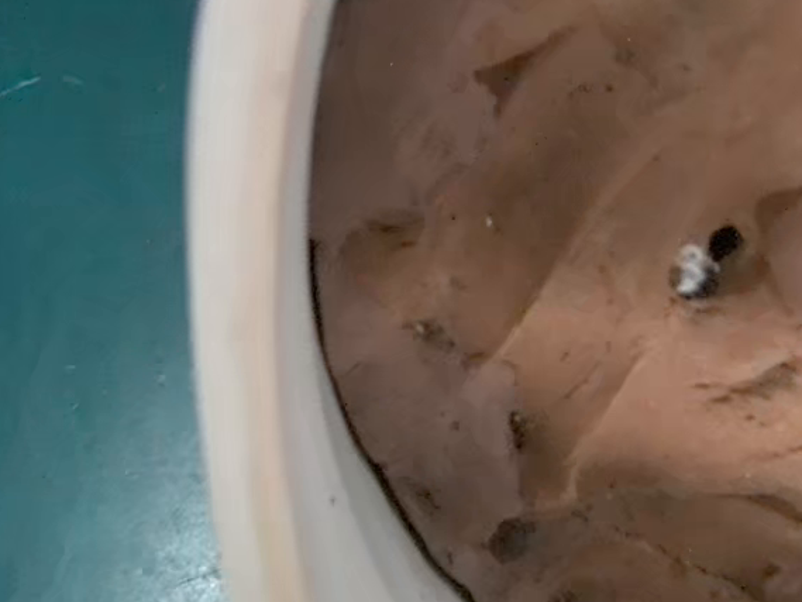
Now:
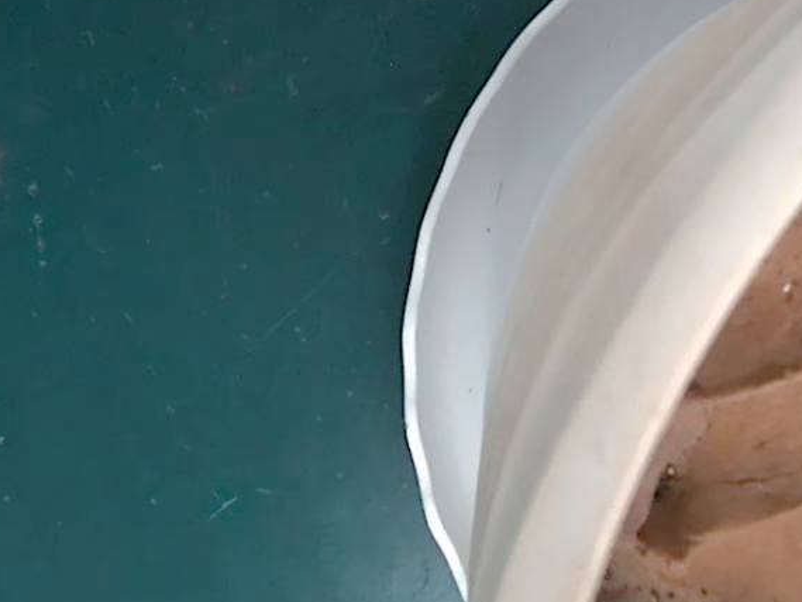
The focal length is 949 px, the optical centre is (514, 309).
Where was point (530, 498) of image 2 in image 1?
moved
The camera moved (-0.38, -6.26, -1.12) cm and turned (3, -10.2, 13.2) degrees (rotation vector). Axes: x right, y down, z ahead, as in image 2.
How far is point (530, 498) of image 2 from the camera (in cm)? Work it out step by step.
Same point in image 1: it moved, so can't triangulate
Depth ≈ 6.8 cm
